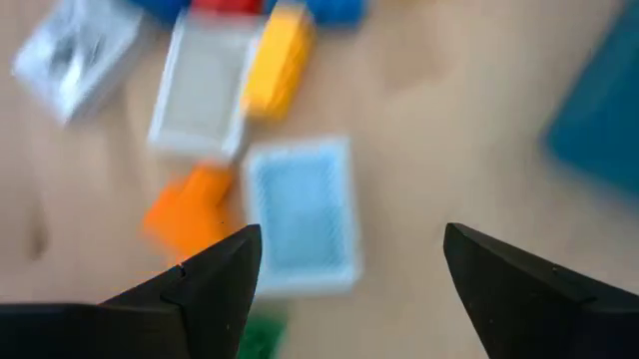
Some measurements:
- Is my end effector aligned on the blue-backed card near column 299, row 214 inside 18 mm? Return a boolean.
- false
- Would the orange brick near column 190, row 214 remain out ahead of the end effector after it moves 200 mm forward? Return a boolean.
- false
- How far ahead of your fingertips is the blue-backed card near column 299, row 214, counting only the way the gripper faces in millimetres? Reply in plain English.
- Measured along the approach axis, the fingertips are short of the blue-backed card near column 299, row 214 by 90 mm.
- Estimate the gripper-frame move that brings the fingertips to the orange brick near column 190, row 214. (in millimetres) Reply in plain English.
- In the end effector's own frame, reaching the orange brick near column 190, row 214 takes a move of 94 mm left, 36 mm down and 89 mm forward.
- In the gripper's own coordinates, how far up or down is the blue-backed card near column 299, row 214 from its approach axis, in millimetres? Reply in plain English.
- In the gripper's own frame, the vertical correction needed to align with the blue-backed card near column 299, row 214 is 36 mm down.
